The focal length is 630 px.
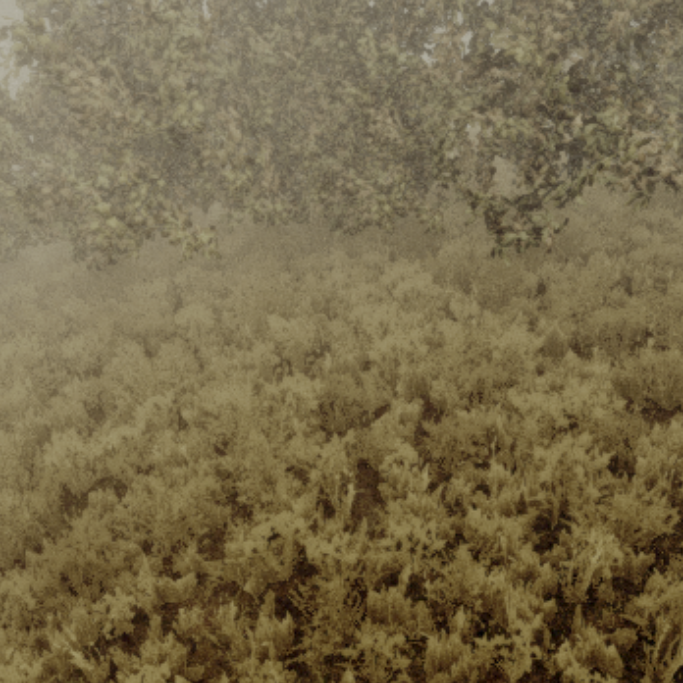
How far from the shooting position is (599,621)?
14.7 ft

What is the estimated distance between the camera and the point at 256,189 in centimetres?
964

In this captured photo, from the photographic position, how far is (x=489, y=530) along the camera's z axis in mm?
4848

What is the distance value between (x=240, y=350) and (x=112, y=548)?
3.84m

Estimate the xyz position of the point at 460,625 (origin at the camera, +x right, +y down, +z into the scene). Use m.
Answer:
(0.76, 1.89, 4.34)

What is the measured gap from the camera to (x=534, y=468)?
5.58 m

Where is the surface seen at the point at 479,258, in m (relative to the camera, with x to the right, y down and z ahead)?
(1.81, -1.13, 8.71)

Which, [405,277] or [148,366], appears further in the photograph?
[405,277]

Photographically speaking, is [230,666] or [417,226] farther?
[417,226]

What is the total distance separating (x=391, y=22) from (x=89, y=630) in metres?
7.67

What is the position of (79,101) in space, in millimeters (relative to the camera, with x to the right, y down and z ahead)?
(-3293, -3008, 7485)

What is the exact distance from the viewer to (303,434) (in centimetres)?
635

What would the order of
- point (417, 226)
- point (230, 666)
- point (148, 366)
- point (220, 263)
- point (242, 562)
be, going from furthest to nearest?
point (220, 263) → point (417, 226) → point (148, 366) → point (242, 562) → point (230, 666)

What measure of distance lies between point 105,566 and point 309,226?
7325 mm

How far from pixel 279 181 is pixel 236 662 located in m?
7.09

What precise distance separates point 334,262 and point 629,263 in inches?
159

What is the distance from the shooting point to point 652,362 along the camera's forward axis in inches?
247

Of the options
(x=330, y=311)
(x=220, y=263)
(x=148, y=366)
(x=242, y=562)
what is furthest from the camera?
(x=220, y=263)

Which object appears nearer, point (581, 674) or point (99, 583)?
point (581, 674)

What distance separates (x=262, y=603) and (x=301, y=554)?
1.66ft

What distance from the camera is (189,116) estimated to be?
7492 millimetres

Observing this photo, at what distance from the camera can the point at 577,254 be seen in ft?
30.8

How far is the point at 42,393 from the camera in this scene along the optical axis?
24.2ft
